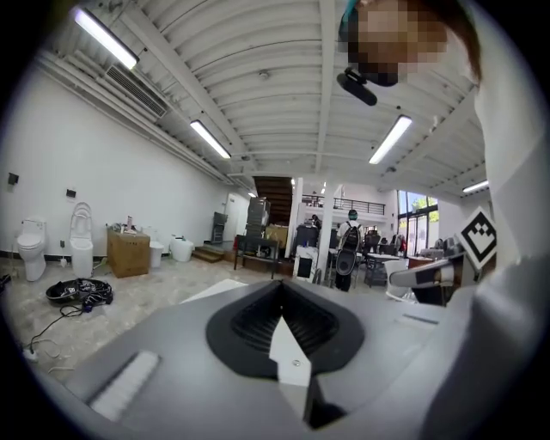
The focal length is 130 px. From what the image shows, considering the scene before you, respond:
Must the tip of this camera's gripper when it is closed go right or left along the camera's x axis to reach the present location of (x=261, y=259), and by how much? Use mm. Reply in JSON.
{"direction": "left", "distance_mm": 383}

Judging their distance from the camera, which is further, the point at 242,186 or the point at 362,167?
the point at 242,186

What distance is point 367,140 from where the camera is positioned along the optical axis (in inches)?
72.64

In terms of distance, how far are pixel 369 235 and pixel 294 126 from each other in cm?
343.0

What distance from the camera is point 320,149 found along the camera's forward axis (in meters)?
2.241

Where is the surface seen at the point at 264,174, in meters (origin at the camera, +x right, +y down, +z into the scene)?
(-0.388, -1.281, 3.579)

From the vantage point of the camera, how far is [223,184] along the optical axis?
4.533 metres

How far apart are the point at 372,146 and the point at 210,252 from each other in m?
4.526

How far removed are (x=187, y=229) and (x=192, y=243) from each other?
0.657 metres

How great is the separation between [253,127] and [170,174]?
2.201 meters

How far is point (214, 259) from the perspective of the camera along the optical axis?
3039 millimetres

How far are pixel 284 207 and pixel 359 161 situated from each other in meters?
2.926

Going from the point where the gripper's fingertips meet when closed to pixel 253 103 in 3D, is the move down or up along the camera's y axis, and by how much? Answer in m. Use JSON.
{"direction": "up", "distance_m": 1.791}

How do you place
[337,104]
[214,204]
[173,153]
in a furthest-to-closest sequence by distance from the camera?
1. [214,204]
2. [173,153]
3. [337,104]

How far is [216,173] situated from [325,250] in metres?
3.620

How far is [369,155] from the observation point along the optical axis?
87.90 inches

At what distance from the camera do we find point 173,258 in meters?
2.526

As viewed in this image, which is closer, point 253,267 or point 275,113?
point 275,113

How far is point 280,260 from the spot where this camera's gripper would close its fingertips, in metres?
3.273

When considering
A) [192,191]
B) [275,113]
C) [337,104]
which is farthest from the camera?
[192,191]

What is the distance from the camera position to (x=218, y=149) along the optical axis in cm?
226.0

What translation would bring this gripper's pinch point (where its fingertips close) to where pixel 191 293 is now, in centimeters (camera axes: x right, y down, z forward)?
(-123.2, 99.2, 138.2)

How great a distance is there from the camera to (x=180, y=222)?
2.929 metres

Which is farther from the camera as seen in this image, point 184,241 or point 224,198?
point 224,198

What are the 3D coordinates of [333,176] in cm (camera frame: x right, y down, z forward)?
(142.4, -111.8, 312.6)

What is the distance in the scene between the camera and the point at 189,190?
10.115 feet

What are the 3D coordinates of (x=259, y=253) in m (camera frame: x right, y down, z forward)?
(-0.437, 0.817, 3.099)
